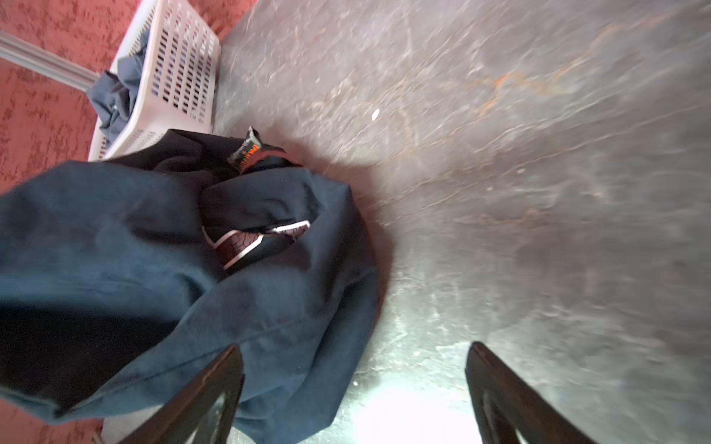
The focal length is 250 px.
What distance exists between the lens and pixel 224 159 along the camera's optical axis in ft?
0.836

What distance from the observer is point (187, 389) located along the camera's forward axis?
0.071 meters

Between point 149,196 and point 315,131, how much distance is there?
154 millimetres

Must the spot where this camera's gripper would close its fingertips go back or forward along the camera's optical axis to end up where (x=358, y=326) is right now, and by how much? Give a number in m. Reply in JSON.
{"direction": "forward", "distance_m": 0.080}

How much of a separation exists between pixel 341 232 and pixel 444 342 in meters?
0.092

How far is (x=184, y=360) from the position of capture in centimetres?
14.4

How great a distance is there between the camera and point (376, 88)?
22.2 cm

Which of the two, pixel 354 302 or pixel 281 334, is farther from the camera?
pixel 354 302

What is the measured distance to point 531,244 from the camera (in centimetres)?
13.7

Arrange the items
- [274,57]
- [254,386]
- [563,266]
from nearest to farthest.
[563,266]
[254,386]
[274,57]

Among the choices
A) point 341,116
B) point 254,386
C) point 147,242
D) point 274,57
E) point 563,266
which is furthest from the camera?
point 274,57

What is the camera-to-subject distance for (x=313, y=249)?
16.8 centimetres

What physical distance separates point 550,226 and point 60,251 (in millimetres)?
300

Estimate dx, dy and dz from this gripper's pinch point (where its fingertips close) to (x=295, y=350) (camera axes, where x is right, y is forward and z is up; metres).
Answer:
(-0.033, 0.060, -0.028)

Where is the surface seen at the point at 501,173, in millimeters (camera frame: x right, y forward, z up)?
(92, 152, 24)

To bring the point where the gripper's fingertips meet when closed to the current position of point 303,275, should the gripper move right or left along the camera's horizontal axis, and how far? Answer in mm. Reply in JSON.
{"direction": "left", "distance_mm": 29}

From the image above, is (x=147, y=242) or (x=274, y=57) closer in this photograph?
(x=147, y=242)

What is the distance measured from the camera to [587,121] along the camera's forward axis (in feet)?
0.430

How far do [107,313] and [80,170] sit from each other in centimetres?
9.9

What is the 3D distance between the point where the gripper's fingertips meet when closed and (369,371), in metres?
0.104

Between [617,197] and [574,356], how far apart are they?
74 millimetres

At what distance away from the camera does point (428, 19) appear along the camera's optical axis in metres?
0.202

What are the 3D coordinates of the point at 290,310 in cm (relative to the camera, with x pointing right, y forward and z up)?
(-3.7, 15.2, -5.4)

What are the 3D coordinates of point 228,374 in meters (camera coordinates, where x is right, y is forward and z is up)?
(-0.042, 0.085, -0.051)

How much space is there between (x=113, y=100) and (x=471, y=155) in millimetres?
659

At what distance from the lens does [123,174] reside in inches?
7.24

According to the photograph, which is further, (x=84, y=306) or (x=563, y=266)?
(x=84, y=306)
